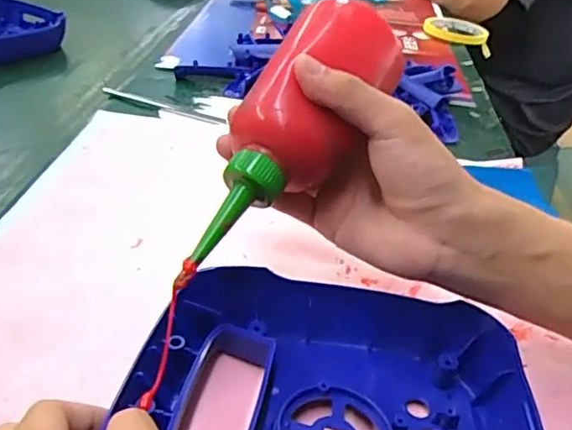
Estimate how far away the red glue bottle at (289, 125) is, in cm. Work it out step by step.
Endpoints: (379, 12), (174, 284)
Physical span ≈ 16.9 cm
Span in pixels = √((379 - 174)² + (284 - 12)²) = 341 px
Focal length ≈ 560 px
Depth = focal length × physical span / span in pixels = 560 × 16.9 / 341 = 27.8 cm
